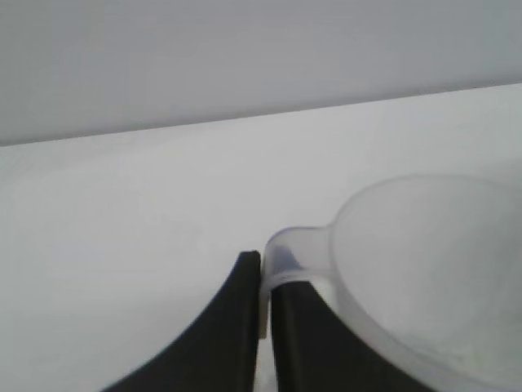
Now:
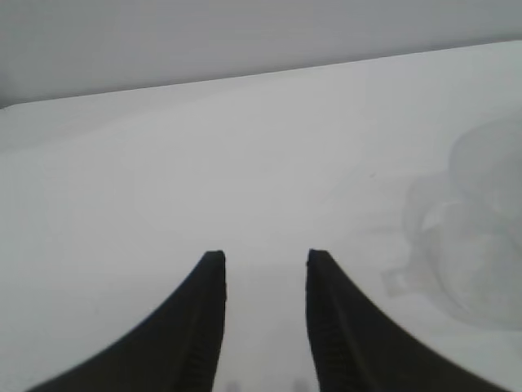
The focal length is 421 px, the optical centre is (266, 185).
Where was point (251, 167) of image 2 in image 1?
[157, 247]
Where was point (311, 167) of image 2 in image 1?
[231, 246]
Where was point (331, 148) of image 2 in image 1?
[258, 219]
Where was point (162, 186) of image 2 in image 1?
[38, 274]
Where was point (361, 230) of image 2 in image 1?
hidden
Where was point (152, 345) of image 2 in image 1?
on the gripper
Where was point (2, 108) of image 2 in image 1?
out of view
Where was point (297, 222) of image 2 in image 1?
hidden
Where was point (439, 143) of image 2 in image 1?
[386, 214]
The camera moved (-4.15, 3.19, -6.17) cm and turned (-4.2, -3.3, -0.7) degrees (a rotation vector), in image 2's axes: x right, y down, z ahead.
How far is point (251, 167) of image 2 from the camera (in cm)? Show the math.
Match in image 1: (157, 247)
Lens distortion: small
With the camera's turn undone = (157, 247) rotated by (4.2, 3.3, 0.7) degrees = (183, 214)
Shift in x = 183 - 251 = -68 px
Pixels from centre = 183 - 266 = -83 px
Depth = (focal length · move right - pixels from centre · move ahead) / shift = (421 · (-4.15) - (-83) · (-6.17)) / (-68) = (-1747.15 - 512.11) / (-68) = -2259.26 / (-68) = 33.2 cm
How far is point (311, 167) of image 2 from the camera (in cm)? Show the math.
Match in image 1: (231, 246)
Lens distortion: small
With the camera's turn undone = (231, 246) rotated by (4.2, 3.3, 0.7) degrees = (255, 214)
Shift in x = 255 - 311 = -56 px
Pixels from centre = 255 - 266 = -11 px
Depth = (focal length · move right - pixels from centre · move ahead) / shift = (421 · (-4.15) - (-11) · (-6.17)) / (-56) = (-1747.15 - 67.87) / (-56) = -1815.02 / (-56) = 32.4 cm
